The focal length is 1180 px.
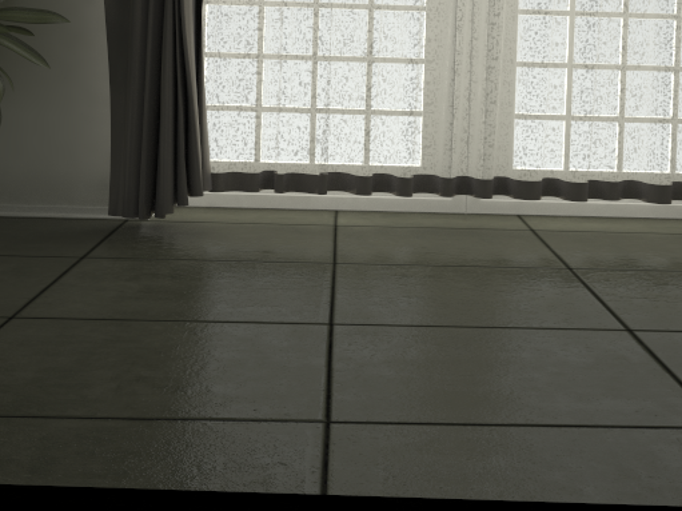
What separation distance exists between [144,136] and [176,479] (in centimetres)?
183

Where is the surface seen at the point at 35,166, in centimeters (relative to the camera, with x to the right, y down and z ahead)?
(-91, -27, 354)

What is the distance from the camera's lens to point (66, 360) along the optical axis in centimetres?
205

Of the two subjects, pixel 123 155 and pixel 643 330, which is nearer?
pixel 643 330

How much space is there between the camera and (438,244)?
3237 mm

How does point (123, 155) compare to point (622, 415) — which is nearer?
point (622, 415)

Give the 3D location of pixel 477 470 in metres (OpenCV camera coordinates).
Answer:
(0.18, 0.28, 1.59)

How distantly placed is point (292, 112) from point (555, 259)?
0.91 metres

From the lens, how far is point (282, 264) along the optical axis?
2.91 meters

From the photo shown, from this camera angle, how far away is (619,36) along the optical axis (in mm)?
3399

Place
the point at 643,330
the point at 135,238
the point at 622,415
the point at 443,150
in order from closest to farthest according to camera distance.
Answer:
1. the point at 622,415
2. the point at 643,330
3. the point at 135,238
4. the point at 443,150

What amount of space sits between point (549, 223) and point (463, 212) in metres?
0.29

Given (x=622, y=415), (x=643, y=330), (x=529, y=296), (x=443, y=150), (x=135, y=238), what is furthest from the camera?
(x=443, y=150)

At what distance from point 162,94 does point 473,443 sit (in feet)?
5.76

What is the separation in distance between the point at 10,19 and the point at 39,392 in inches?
63.9

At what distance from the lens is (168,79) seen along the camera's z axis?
124 inches

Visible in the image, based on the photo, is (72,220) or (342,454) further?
(72,220)

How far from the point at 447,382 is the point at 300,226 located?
1576 mm

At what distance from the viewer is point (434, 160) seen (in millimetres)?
3519

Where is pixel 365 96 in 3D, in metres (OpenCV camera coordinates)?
(0.07, -0.46, 3.40)

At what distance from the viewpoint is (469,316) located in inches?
95.3

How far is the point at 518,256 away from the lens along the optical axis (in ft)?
10.1

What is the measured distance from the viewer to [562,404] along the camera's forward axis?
6.11ft
